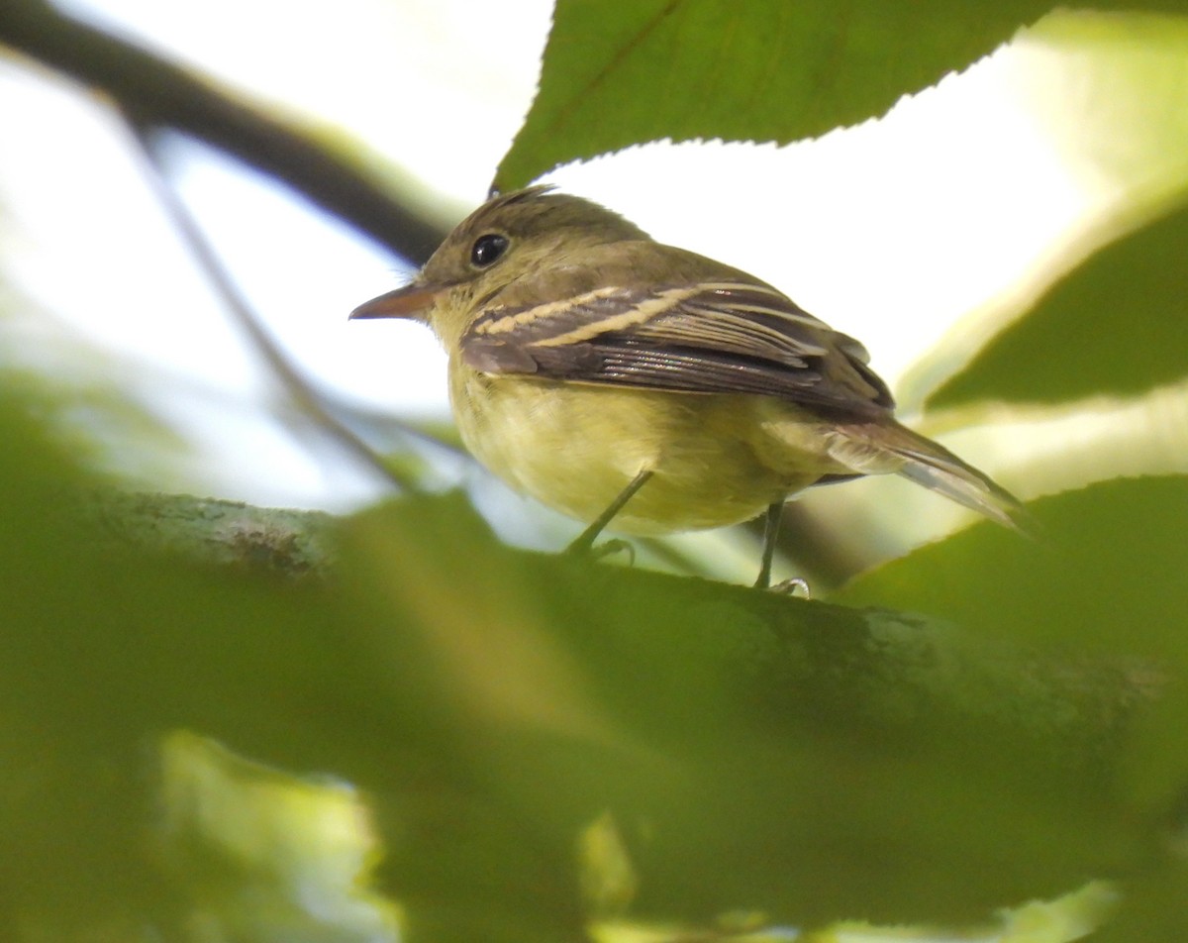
the small olive bird located at (649, 377) width across ... 5.8 cm
range to the small olive bird located at (649, 377) ... 36.5 cm
